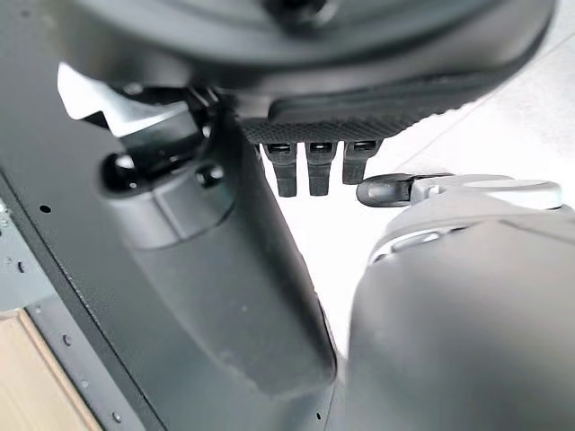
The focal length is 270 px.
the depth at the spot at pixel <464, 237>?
Maybe 131 mm.

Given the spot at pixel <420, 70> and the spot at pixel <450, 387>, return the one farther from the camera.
The spot at pixel <450, 387> is the farther one.

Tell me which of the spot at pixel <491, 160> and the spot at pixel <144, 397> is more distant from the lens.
Looks like the spot at pixel <491, 160>.

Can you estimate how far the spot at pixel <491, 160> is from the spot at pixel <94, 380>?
About 759 mm.

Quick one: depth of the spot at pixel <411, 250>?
About 101 mm.

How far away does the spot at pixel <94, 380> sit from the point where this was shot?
It's roughly 267 mm from the lens.

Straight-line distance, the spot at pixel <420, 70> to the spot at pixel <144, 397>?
367 mm or so.

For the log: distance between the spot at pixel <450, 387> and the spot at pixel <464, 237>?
77 mm or so.

